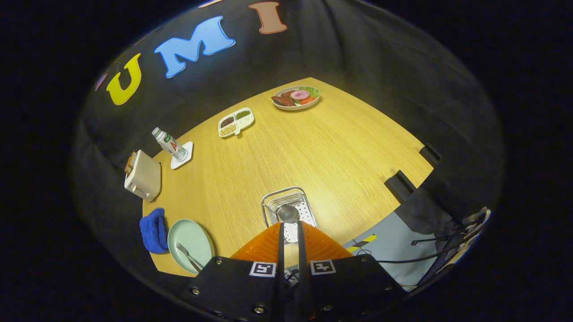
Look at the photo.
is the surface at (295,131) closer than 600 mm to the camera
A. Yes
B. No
A.
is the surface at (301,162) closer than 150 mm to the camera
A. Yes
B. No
B.
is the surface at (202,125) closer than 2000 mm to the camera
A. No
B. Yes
B.
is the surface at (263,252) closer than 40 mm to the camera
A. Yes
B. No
B.
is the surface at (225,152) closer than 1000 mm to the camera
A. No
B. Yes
B.
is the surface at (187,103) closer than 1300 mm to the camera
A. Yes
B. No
A.
